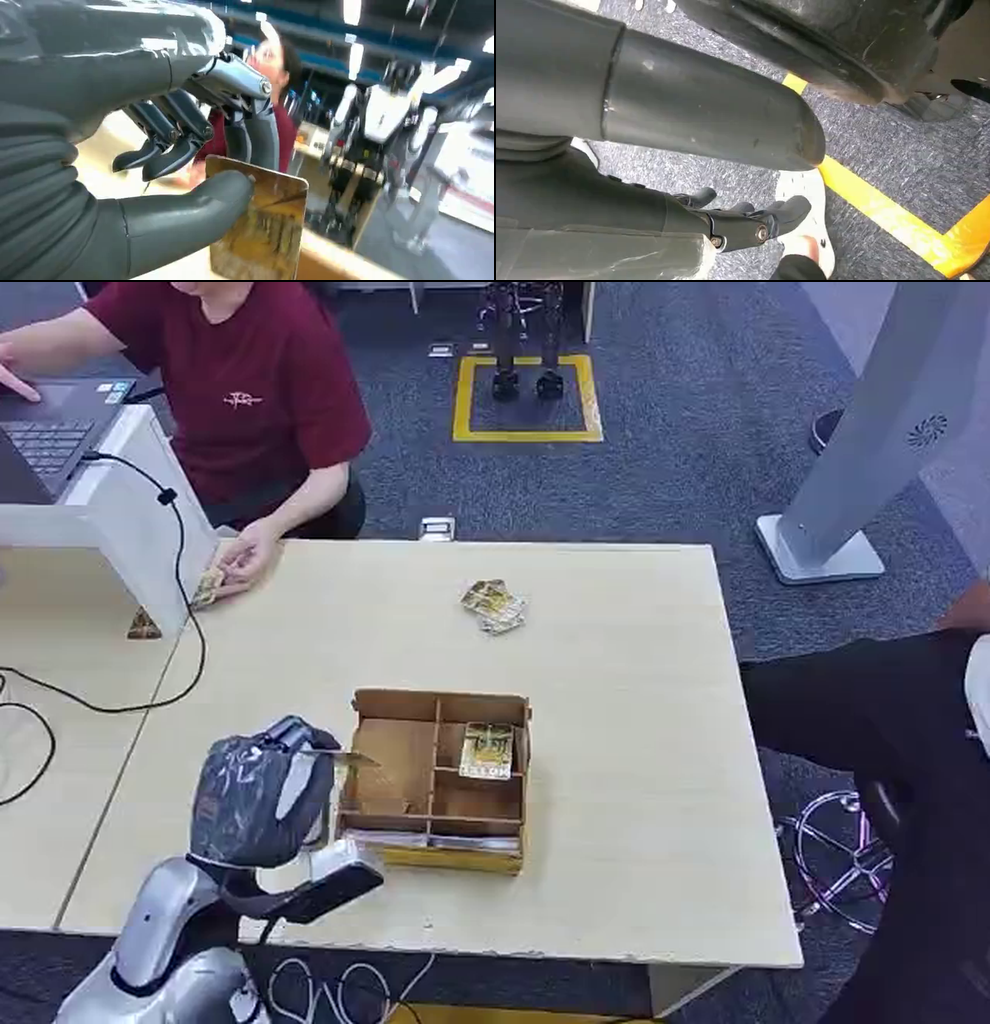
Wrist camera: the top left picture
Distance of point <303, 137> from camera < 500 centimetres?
yes
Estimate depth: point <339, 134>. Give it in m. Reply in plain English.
From the viewpoint of this photo, point <339, 134> is 1.927 metres away.
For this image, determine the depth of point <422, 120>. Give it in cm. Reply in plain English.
Relative to the camera, point <422, 120> sits at a depth of 168.0 centimetres.
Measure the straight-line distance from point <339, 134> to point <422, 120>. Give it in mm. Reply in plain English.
The Euclidean distance from point <339, 134> to point <422, 120> measures 551 millimetres.
